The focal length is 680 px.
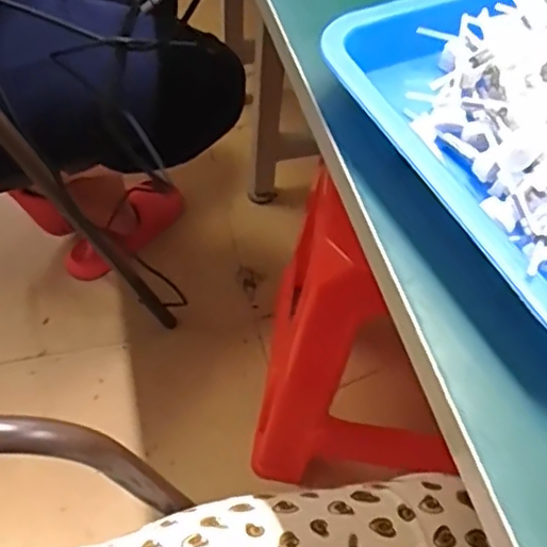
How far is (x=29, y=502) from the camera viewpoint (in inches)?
39.77

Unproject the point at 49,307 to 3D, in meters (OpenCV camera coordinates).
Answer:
(-0.419, 0.063, 1.234)

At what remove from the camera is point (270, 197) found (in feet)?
4.503

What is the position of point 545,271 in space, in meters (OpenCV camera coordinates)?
(0.124, -0.001, 0.325)

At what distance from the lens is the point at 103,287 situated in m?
1.246

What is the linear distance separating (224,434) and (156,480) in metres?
0.586

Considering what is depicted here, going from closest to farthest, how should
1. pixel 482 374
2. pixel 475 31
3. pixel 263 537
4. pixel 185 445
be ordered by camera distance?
pixel 482 374
pixel 475 31
pixel 263 537
pixel 185 445

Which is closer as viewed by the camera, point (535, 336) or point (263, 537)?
point (535, 336)

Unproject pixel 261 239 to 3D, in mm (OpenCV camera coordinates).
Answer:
(-25, -64, 1283)

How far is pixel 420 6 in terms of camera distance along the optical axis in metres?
0.404

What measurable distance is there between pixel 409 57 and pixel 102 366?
33.95 inches

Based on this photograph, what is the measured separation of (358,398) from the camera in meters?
1.113

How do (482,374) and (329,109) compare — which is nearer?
(482,374)

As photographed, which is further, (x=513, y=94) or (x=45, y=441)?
(x=45, y=441)

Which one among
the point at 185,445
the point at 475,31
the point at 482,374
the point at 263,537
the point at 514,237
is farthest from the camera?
the point at 185,445

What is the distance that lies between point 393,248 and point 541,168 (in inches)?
3.07

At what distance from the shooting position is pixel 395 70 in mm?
415

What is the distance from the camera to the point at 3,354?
114.0 cm

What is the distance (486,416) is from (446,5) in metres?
0.248

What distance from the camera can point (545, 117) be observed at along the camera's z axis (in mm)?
333

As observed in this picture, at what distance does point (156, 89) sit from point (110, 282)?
524 millimetres

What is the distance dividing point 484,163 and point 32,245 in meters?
1.142

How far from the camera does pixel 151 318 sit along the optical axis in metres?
1.193
